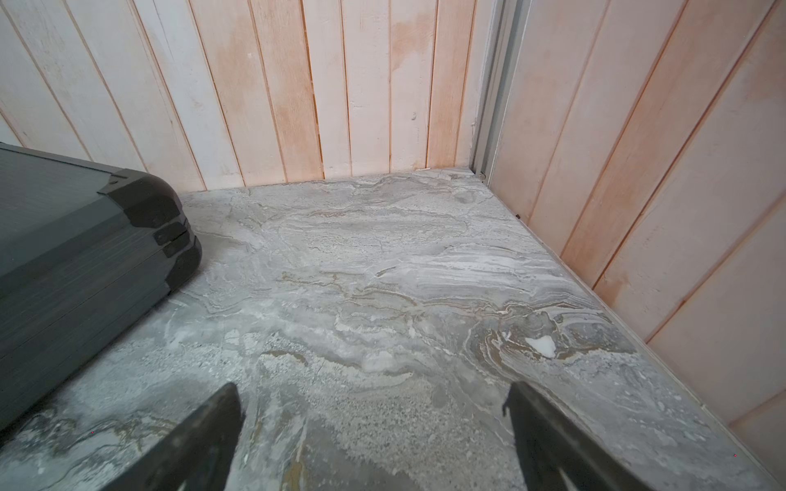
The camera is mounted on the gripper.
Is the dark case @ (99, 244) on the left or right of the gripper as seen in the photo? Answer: Left, as far as I can tell.
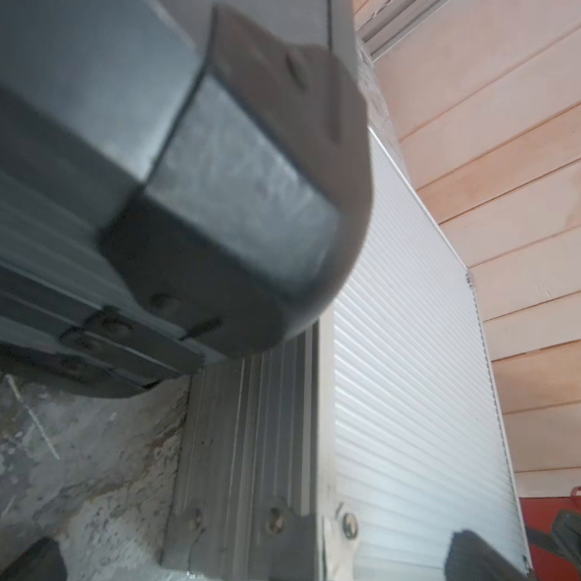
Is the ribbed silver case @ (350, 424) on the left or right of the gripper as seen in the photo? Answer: Right, as far as I can tell.
